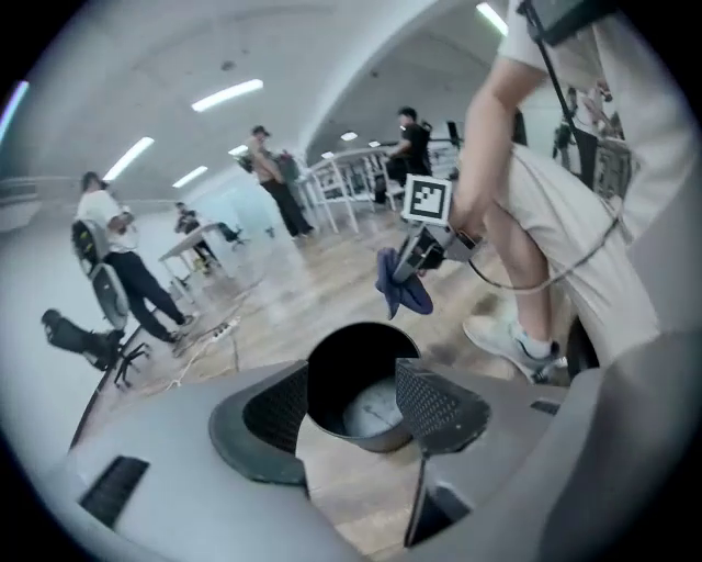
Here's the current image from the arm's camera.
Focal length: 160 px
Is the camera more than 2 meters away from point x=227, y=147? yes
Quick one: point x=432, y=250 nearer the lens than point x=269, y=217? yes
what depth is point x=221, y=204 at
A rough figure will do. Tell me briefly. I'd estimate 3.5 meters.
